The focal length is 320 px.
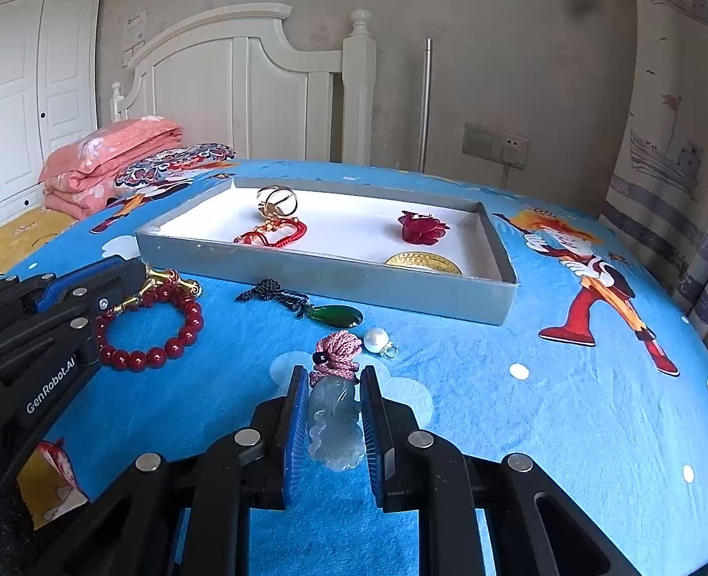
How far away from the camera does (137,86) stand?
110.4 cm

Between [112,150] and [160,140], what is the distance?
23.1cm

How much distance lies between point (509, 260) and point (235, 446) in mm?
204

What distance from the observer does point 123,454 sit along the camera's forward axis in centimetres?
10.3

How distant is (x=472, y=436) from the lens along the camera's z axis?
0.426 feet

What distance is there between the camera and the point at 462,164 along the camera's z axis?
797mm

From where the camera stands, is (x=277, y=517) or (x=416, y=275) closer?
(x=277, y=517)

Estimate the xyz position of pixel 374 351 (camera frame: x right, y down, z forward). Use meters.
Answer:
(0.011, 0.034, 0.170)

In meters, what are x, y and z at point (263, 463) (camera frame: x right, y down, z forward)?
(-0.021, 0.041, 0.066)

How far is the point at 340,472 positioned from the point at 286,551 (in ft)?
0.131

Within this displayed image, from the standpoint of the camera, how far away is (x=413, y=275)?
0.189 m

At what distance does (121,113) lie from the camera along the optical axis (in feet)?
4.098

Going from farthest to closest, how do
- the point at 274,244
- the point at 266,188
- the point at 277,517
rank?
the point at 266,188, the point at 274,244, the point at 277,517

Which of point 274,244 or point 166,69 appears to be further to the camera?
point 166,69

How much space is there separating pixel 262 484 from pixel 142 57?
5.739ft

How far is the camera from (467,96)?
0.700 m

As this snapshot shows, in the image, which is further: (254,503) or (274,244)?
(274,244)

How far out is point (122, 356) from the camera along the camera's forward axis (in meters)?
0.143

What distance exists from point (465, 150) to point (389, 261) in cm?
69.8

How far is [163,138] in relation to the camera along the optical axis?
3.376 feet

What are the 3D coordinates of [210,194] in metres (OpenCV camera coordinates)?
(-0.156, -0.104, 0.321)

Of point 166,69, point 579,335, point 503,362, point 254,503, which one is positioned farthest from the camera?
point 166,69

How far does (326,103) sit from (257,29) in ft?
1.273
